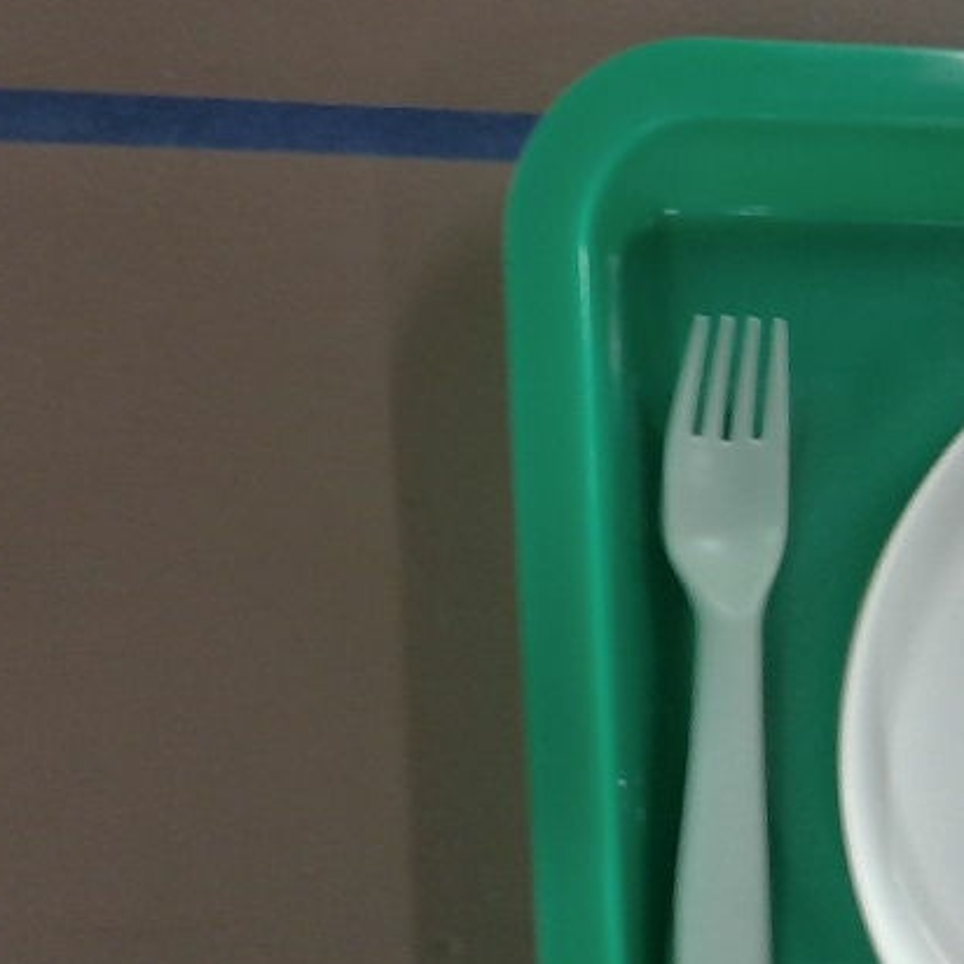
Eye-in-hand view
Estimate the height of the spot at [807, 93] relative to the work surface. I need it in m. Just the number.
0.034
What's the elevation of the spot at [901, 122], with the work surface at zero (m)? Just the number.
0.033
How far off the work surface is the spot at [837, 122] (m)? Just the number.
0.033
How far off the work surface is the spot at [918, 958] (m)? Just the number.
0.019
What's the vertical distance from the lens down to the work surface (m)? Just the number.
0.216
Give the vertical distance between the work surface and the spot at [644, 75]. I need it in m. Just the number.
0.035
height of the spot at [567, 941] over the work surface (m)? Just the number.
0.037
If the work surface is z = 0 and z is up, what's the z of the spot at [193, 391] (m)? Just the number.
0.000
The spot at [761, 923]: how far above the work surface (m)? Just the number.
0.016
